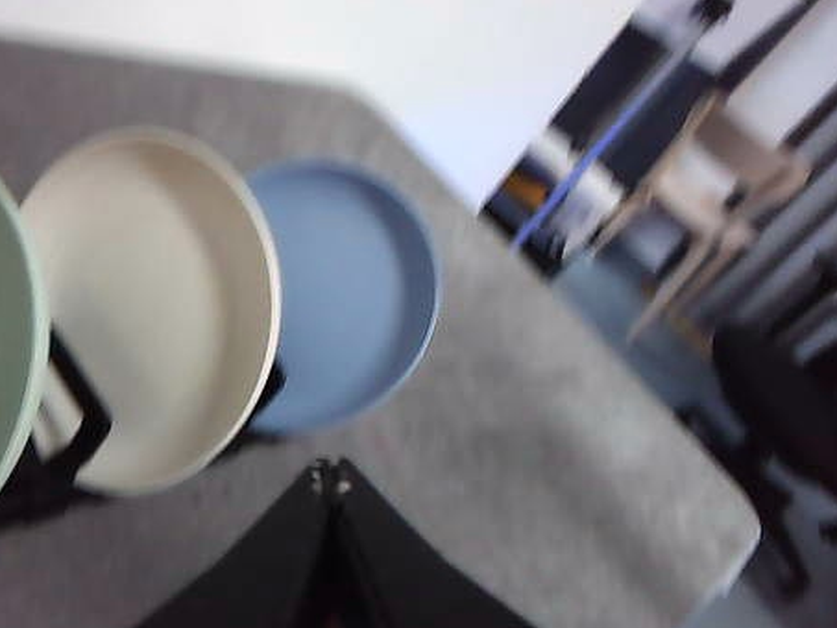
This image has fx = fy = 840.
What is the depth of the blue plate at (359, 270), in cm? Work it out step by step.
Real size ≈ 18.2 cm
Edges: (344, 164), (346, 418)
Apparent size = √((346 − 344)² + (418 − 164)²) = 254 px
Distance = focal length × real size ÷ apparent size = 840 × 18.2 ÷ 254 = 60.2 cm
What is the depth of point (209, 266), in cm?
45.6
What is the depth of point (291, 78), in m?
1.12
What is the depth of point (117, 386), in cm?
48.1
